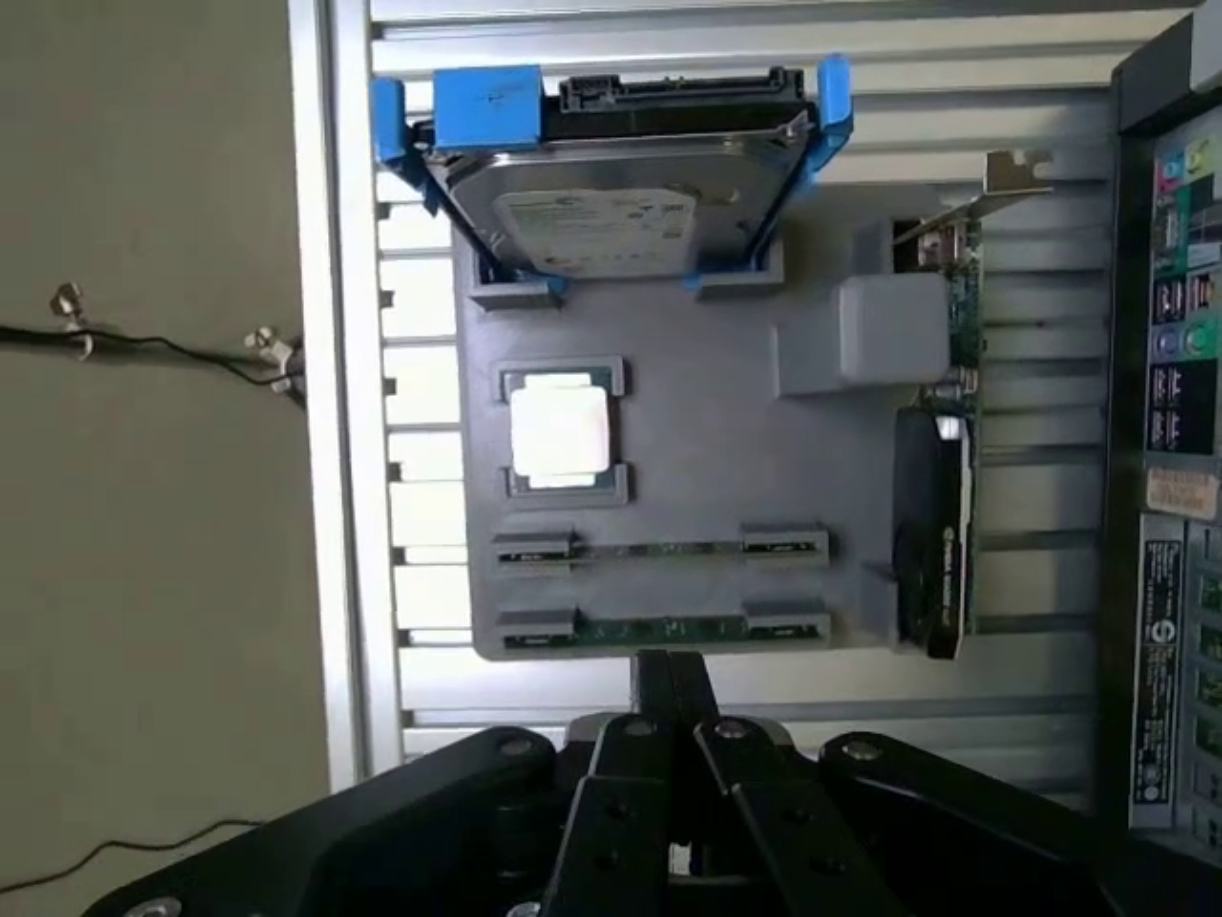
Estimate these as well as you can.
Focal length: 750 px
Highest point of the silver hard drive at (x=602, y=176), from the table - 17 cm
